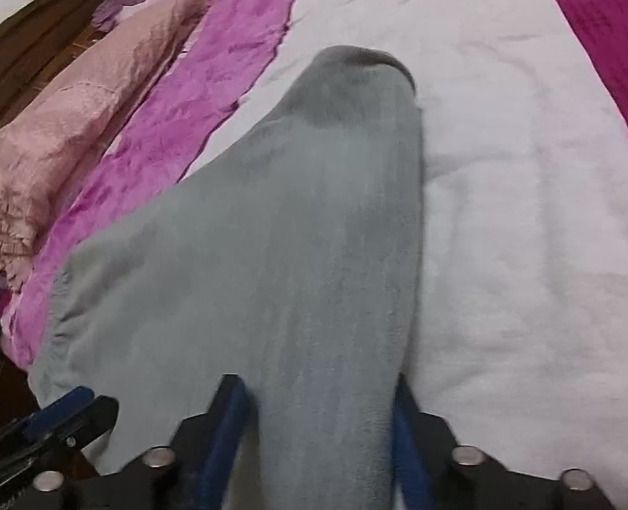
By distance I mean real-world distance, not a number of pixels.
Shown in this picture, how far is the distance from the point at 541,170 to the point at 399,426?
0.093 m

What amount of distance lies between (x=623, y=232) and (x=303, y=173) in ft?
0.398

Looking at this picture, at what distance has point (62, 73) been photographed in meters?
0.911

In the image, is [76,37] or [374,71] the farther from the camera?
[76,37]

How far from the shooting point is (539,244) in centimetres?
9.9

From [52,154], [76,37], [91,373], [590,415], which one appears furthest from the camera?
[76,37]

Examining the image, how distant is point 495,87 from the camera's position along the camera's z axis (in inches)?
5.68

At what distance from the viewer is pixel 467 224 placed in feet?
0.385

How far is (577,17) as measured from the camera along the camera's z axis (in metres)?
0.132

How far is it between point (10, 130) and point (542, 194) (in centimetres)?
87.3

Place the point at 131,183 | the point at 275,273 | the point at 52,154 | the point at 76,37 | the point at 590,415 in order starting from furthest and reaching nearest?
1. the point at 76,37
2. the point at 52,154
3. the point at 131,183
4. the point at 275,273
5. the point at 590,415

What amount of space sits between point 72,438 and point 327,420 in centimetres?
14.8

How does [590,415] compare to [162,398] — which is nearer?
[590,415]

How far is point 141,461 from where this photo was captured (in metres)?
0.069

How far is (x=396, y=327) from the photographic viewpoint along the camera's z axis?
10.9 cm

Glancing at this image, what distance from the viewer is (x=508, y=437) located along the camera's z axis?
8.2 centimetres

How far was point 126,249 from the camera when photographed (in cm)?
22.4

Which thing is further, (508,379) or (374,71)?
(374,71)

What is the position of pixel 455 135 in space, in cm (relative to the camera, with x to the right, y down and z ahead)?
(5.6, -4.8, 13.9)

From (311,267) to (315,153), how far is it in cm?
5.4

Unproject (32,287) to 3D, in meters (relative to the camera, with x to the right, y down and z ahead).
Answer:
(-0.389, 0.037, 0.422)

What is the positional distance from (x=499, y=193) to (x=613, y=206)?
0.129 ft

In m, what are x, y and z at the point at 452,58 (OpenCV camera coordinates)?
(0.072, -0.104, 0.173)
